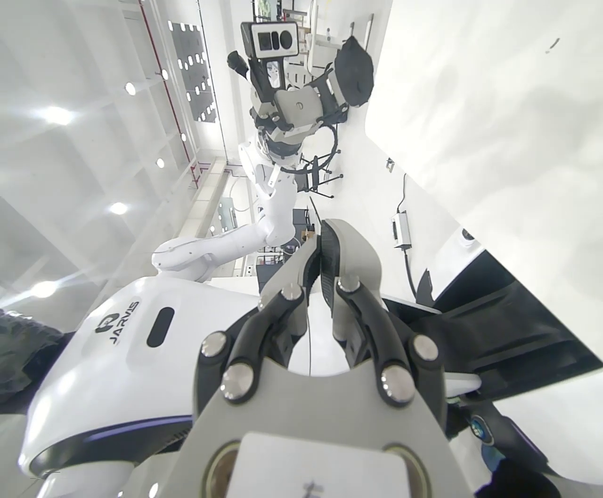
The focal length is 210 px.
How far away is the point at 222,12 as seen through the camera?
491.4 centimetres

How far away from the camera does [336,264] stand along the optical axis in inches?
4.17

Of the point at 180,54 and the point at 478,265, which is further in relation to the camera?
the point at 180,54

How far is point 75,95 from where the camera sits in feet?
11.620

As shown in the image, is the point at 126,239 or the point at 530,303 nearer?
the point at 530,303

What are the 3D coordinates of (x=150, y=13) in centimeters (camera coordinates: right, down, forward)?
(-379.8, -490.0, 467.5)

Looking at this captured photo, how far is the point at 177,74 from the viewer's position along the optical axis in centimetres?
557.7

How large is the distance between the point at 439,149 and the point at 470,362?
0.613 m

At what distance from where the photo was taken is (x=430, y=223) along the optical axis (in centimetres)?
137.0

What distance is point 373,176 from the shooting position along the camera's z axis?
2.178 metres

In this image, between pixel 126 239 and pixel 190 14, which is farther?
pixel 190 14

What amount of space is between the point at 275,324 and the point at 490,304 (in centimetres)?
79.8

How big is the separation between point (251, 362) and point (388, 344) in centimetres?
4.1

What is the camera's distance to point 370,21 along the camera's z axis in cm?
215.4

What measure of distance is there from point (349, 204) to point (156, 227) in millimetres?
4942

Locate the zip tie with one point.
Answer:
(309, 344)

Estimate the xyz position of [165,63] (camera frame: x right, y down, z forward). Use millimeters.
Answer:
(-3881, -4254, 5279)

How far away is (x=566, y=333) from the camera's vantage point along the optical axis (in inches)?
18.90
